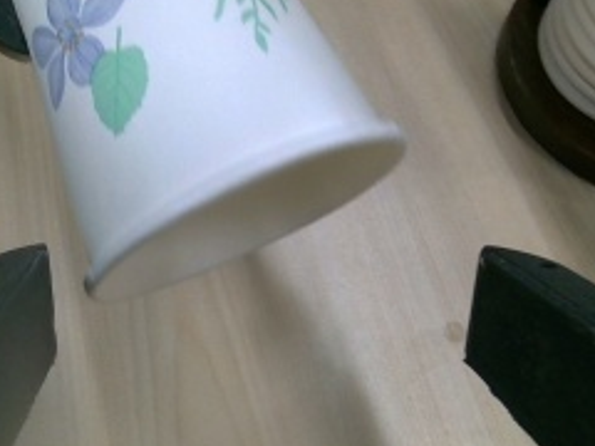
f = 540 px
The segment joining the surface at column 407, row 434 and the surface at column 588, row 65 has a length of 4.8 in.
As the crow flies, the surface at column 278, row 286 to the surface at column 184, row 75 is 4.0 in.
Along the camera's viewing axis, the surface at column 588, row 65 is 7.0 in out.
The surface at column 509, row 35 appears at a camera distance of 7.9 in.
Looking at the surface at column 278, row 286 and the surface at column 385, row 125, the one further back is the surface at column 278, row 286.
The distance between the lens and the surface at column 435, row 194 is 7.3 in.
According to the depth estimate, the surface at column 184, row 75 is 3.1 in from the camera.
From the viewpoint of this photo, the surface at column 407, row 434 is 6.1 in away.
